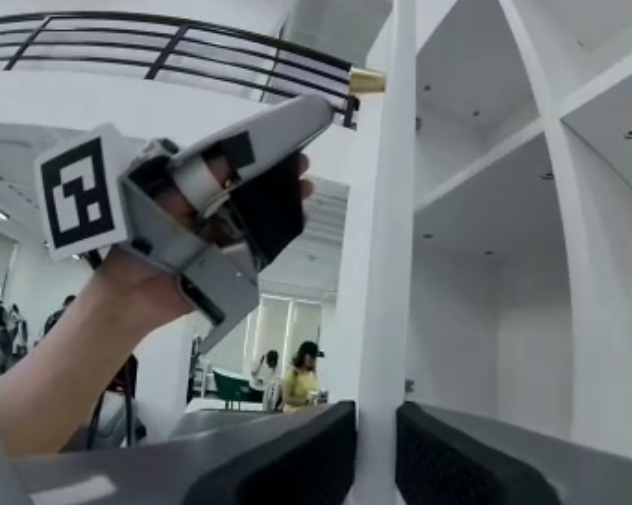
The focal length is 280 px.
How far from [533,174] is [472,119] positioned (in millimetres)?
385

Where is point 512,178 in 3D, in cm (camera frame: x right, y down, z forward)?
(17.8, -7.2, 21.4)

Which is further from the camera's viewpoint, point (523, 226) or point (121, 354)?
point (523, 226)

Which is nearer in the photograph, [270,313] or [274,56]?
[274,56]

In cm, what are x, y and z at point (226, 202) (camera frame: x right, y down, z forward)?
(-5.9, -3.3, 18.6)

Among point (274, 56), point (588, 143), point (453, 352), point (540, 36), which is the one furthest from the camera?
point (274, 56)

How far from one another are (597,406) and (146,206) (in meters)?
0.26

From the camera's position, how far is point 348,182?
1668 mm

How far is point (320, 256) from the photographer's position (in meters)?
3.39

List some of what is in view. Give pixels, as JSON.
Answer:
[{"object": "door", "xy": [379, 174]}]

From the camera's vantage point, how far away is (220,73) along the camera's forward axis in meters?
1.94

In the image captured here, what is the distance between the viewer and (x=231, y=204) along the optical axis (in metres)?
0.19

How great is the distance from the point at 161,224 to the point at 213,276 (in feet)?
0.14

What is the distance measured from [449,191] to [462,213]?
5.3 cm

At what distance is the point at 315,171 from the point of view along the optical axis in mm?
1648

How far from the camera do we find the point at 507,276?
0.40 m

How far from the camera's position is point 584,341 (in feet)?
0.32

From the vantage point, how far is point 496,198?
25.0cm
